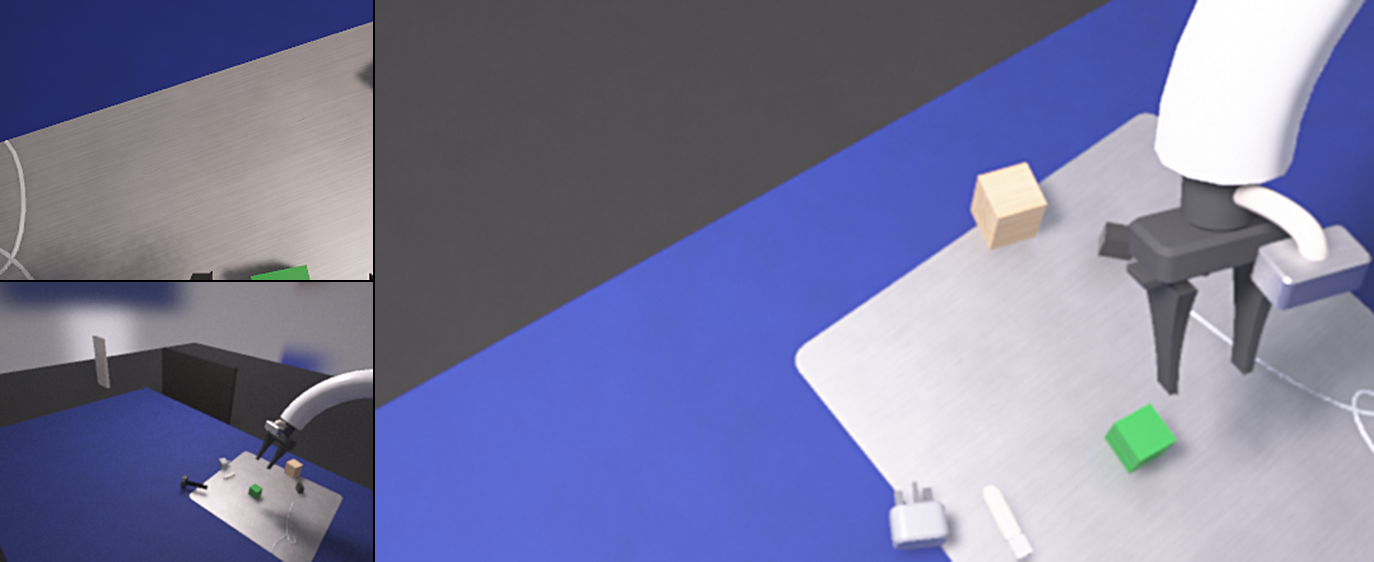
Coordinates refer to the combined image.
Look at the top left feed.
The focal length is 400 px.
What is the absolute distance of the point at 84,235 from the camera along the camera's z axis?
0.934ft

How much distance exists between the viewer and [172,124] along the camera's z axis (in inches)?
11.99

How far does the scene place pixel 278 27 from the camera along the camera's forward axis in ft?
1.05

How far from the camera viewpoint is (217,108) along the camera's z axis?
0.30 metres

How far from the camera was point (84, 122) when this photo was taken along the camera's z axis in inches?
12.43

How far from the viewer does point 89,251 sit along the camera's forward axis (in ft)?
0.92

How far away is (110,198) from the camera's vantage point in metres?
0.29

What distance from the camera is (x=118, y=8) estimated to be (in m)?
0.35

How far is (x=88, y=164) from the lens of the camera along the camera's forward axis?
0.995 ft
